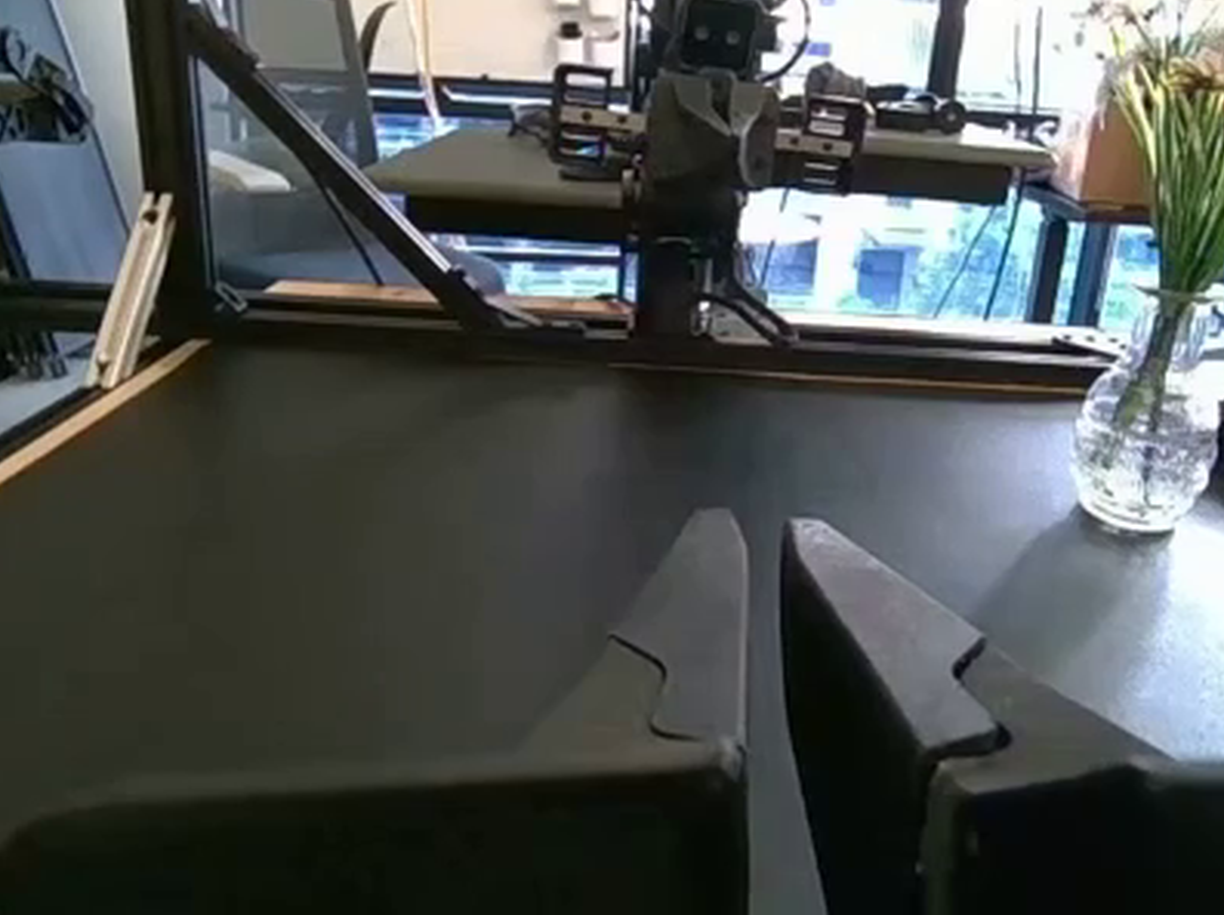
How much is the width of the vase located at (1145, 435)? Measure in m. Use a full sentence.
Side to side, the width of the vase located at (1145, 435) is about 0.070 metres.
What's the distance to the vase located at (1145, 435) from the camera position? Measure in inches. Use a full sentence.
The camera is separated from the vase located at (1145, 435) by 21.0 inches.
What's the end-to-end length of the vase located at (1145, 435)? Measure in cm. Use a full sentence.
The estimate for the length of the vase located at (1145, 435) is 13.2 centimetres.
